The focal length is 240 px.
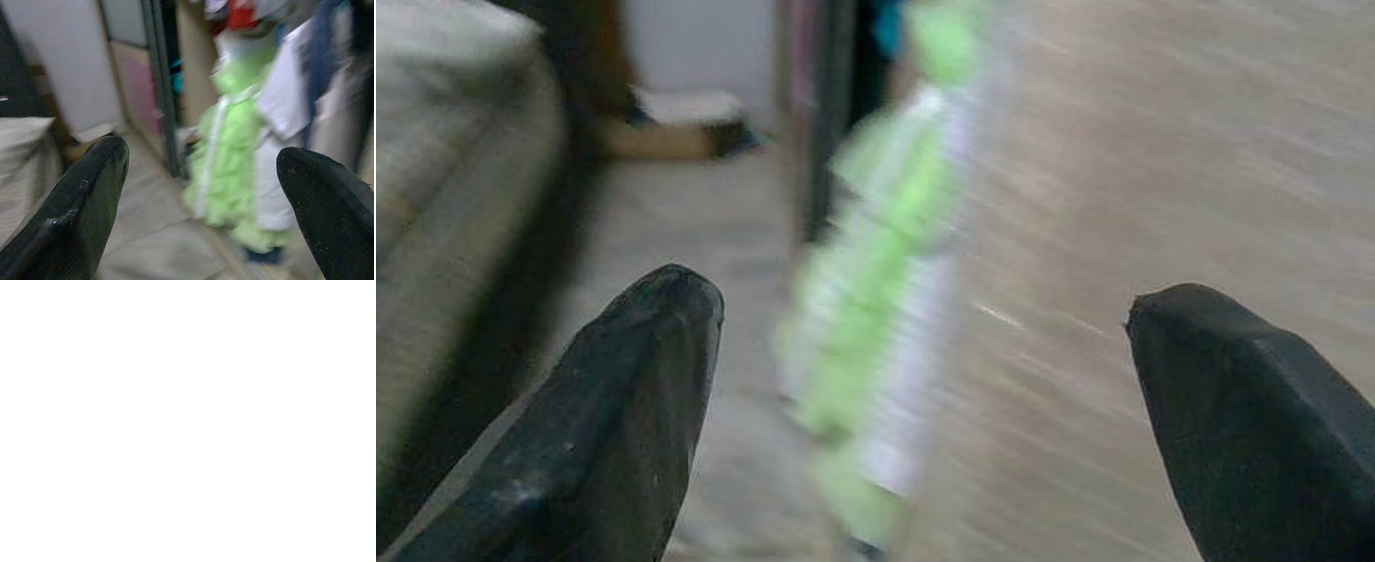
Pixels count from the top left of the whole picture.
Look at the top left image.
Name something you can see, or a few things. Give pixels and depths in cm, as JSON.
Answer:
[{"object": "light green garment", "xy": [234, 157], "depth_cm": 71.0}]

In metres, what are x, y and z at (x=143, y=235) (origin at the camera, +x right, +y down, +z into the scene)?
(-0.181, 0.383, 0.937)

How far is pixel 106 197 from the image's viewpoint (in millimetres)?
76

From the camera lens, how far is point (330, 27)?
1.267 feet

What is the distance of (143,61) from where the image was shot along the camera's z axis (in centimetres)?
94.8

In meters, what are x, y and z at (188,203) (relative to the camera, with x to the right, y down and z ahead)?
(-0.004, 0.229, 0.849)

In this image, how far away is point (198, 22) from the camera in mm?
796

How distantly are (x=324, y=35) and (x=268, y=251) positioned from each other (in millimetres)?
549

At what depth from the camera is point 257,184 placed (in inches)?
23.10

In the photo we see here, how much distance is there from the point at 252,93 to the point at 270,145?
186mm

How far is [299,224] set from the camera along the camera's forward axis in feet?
0.288

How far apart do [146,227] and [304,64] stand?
0.825 metres

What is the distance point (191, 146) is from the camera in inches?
37.51

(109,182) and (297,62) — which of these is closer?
(109,182)

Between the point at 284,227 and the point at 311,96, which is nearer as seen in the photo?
the point at 311,96

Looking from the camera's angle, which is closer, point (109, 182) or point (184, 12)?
point (109, 182)

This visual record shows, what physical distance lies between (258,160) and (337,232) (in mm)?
525

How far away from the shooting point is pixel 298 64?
45.0cm
